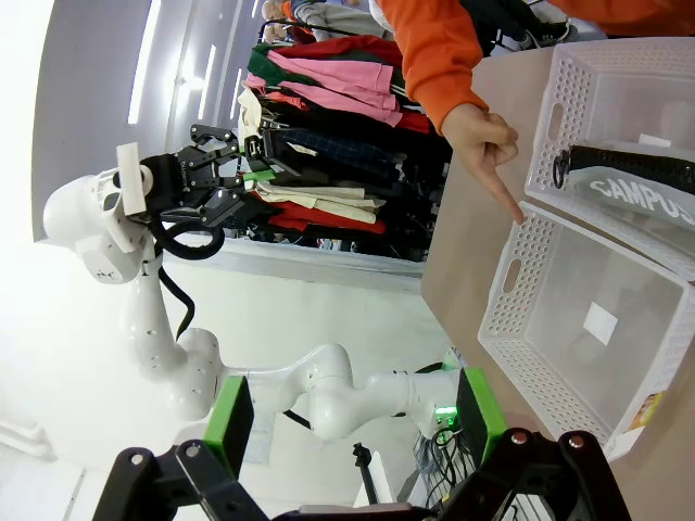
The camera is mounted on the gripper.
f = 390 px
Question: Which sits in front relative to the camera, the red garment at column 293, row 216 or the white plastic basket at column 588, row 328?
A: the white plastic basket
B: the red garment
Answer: A

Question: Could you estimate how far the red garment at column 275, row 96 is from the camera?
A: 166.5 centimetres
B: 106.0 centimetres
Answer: A

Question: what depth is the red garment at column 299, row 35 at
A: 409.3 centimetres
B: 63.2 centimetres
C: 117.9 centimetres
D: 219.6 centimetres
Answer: D

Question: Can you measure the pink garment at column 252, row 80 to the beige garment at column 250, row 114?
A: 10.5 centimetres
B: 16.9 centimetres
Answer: B

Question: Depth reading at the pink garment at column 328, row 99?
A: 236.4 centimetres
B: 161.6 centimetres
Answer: B

